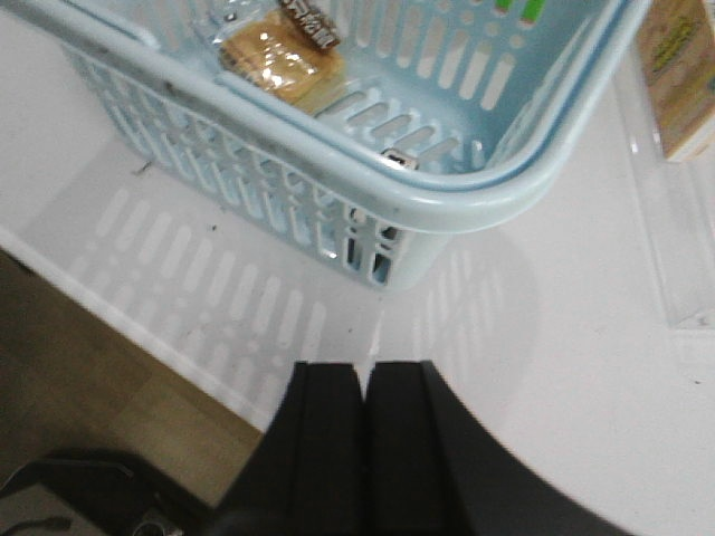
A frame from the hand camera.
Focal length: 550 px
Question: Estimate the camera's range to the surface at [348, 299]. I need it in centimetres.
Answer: Approximately 38.9cm.

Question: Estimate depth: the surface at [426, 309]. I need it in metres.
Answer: Roughly 0.390m.

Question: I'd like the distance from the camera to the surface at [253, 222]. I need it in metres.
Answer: Its depth is about 0.403m.

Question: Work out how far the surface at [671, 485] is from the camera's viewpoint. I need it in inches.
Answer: It's roughly 13.8in from the lens.

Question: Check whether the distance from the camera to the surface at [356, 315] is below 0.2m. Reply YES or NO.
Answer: NO

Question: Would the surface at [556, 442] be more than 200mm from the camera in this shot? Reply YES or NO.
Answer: YES

